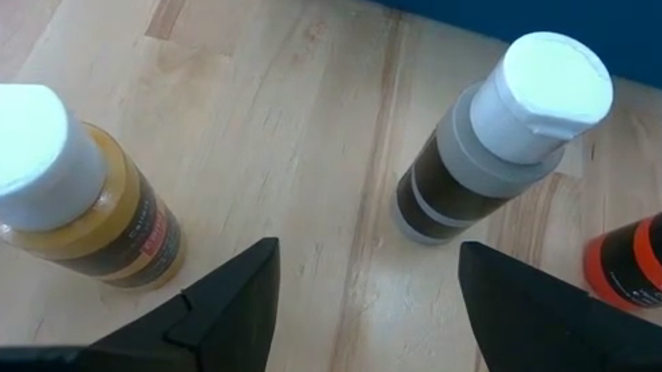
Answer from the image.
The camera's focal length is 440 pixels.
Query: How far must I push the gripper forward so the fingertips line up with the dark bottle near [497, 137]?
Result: Roughly 0.010 m ahead of the tips.
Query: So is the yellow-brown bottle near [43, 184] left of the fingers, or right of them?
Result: Going by the photo, left.
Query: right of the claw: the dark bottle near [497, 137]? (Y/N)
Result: Y.
